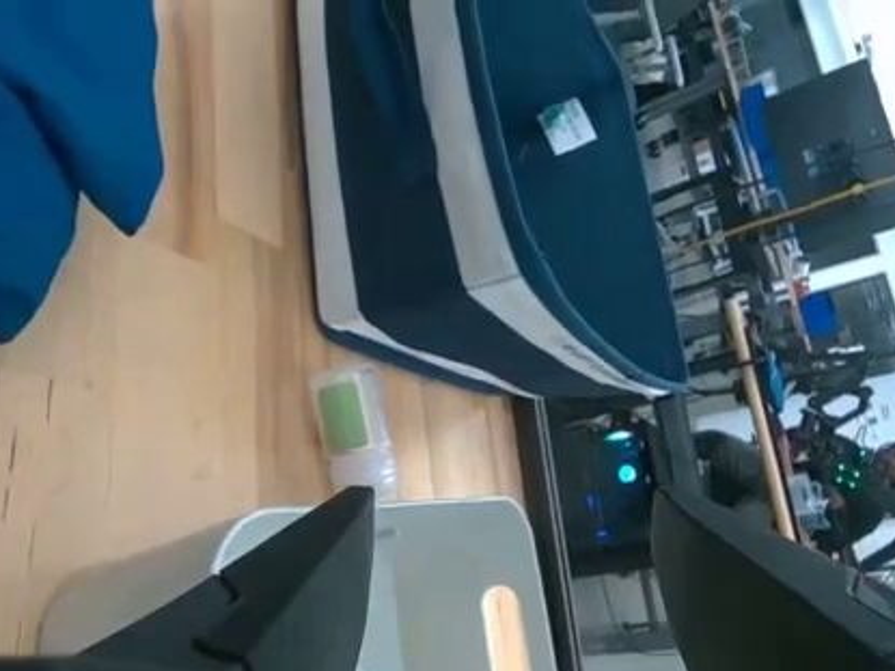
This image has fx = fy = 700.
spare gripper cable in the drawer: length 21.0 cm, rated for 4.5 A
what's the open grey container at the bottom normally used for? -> It's normally used to hold or store items.
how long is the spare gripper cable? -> The spare gripper cable is 21.0 cm long.
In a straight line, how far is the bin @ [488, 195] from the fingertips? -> 203 mm.
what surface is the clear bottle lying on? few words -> a light wooden tabletop
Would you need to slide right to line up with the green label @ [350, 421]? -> No.
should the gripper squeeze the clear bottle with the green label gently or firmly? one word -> Gently
